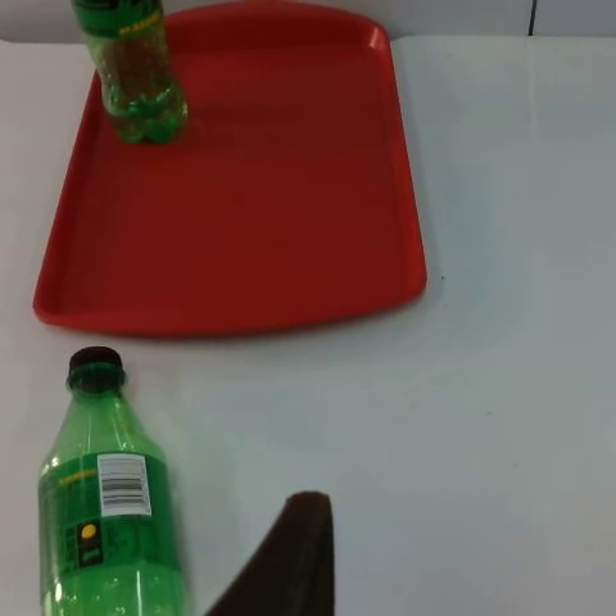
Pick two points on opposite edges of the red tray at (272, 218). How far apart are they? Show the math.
Real size ≈ 26.1 cm
Edges: (61, 193), (404, 144)
Size in the image = √((404 - 61)² + (193 - 144)²) = 346 px
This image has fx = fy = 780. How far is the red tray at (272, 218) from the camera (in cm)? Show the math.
Distance from the camera = focal length × real size / size in the image = 780 × 26.1 / 346 = 58.8 cm
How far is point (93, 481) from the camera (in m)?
0.38
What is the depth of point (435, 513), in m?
0.42
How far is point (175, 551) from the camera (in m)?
0.39
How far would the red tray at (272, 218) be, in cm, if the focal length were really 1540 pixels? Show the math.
Distance from the camera = focal length × real size / size in the image = 1540 × 26.1 / 346 = 116.2 cm
